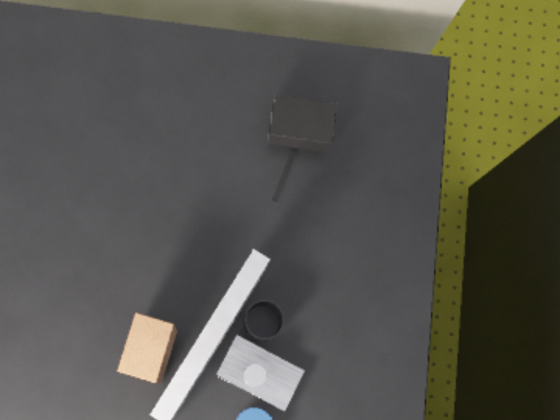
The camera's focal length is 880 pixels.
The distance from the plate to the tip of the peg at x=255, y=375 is 35 millimeters.
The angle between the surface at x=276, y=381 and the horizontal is 0 degrees.
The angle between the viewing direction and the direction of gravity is 13 degrees.
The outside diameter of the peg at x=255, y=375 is 26 millimeters.
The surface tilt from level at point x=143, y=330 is 0 degrees.
